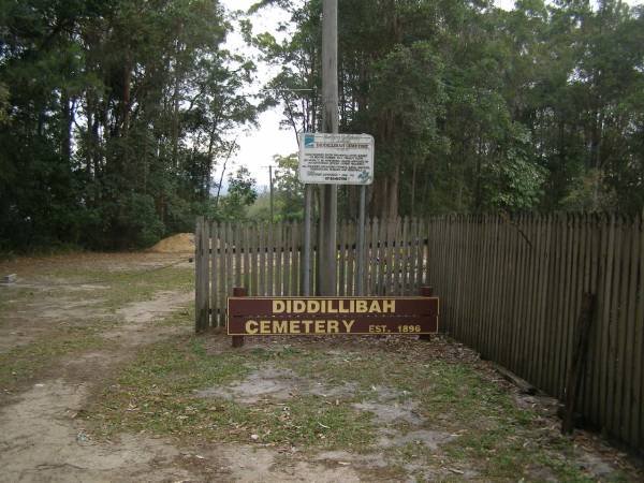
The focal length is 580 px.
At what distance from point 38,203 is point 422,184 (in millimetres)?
21862

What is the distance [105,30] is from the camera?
23.7 m

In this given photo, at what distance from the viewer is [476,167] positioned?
3450 centimetres

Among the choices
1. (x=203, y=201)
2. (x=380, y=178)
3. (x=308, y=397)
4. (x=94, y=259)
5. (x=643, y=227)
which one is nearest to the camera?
(x=643, y=227)

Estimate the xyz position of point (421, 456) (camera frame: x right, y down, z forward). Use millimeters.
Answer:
(766, 1661, 4453)

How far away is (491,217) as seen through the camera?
7254 mm

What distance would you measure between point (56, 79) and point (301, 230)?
13.1 metres

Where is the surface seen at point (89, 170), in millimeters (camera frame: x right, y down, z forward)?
(-10625, -3264, 26375)

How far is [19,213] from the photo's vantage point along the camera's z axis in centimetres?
2388

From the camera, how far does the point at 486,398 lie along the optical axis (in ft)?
19.0

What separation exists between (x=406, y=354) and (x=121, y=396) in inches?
142

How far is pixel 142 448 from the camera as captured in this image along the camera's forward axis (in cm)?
463

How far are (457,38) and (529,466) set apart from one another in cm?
2608

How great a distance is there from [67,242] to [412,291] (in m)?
20.8

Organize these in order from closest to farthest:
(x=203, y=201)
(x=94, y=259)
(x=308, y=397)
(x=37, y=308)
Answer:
(x=308, y=397) < (x=37, y=308) < (x=94, y=259) < (x=203, y=201)

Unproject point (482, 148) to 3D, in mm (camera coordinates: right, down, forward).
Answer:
(9493, -5493, 34125)

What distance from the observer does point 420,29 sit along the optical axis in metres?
23.9

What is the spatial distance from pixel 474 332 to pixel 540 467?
3.47 m

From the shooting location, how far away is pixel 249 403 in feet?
18.8

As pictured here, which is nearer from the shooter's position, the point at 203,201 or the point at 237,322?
the point at 237,322

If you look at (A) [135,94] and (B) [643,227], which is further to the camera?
(A) [135,94]

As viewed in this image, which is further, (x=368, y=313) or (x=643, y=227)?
(x=368, y=313)

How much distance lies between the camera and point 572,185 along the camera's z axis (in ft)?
116
